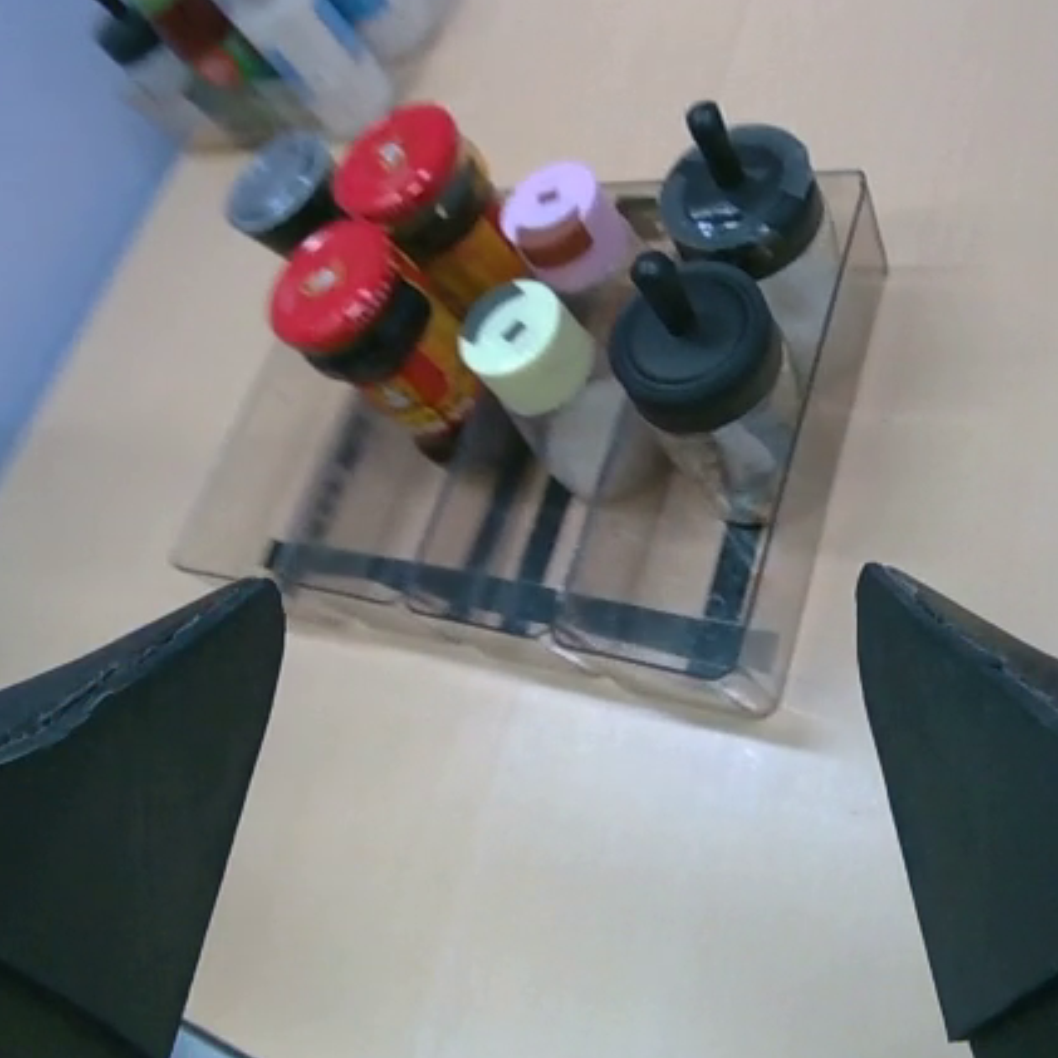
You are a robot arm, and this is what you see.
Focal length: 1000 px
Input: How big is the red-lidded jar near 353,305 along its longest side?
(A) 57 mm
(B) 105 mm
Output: (B)
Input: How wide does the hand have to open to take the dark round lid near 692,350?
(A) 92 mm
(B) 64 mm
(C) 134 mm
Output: (B)
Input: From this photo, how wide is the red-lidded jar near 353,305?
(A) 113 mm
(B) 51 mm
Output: (B)
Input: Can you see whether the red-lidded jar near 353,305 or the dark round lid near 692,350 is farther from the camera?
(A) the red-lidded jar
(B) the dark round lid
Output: (A)
